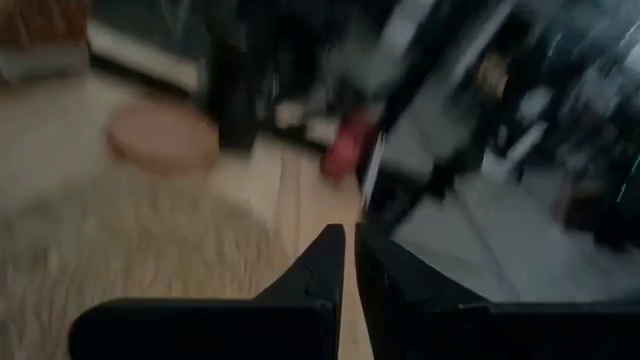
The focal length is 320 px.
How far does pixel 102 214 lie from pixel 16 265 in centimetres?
9.3

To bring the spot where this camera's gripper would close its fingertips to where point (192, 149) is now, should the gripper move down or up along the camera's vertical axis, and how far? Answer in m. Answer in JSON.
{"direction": "up", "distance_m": 0.076}

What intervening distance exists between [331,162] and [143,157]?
1.191 feet

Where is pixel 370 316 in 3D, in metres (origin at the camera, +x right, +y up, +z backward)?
(0.013, -0.035, -0.085)

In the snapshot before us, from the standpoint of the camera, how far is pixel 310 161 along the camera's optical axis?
2.282 ft

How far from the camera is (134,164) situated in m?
0.47

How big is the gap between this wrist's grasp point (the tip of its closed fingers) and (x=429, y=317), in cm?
5.8

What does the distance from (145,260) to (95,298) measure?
0.06 meters

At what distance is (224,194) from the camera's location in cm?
51.3

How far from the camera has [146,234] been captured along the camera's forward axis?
0.40m

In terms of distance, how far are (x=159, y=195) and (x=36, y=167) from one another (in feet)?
0.48

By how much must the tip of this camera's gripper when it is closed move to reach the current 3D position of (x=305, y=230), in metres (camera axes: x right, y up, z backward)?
(-0.039, -0.062, -0.440)

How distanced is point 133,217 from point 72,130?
0.614 feet

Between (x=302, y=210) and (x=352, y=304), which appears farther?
(x=302, y=210)

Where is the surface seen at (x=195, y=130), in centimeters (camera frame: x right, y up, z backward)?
(-23.3, 9.6, -59.5)

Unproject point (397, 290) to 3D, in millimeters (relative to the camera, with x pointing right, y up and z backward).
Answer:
(15, -22, -65)

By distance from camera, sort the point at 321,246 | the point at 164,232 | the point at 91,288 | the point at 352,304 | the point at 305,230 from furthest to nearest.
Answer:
the point at 305,230, the point at 352,304, the point at 164,232, the point at 91,288, the point at 321,246

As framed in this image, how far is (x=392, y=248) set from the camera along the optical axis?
0.276 feet

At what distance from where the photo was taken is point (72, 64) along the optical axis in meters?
0.56

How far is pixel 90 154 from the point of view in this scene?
457 millimetres

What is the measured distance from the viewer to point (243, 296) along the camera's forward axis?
398 mm

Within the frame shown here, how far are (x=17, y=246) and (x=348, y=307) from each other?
0.40 meters

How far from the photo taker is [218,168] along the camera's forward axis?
551mm

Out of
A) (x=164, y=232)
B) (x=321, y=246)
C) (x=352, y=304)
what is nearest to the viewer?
(x=321, y=246)

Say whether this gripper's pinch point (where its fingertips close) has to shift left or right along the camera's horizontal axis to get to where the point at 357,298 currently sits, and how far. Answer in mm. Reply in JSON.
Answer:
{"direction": "right", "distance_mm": 44}

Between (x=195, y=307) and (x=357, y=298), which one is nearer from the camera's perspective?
(x=195, y=307)

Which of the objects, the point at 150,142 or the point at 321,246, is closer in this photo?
the point at 321,246
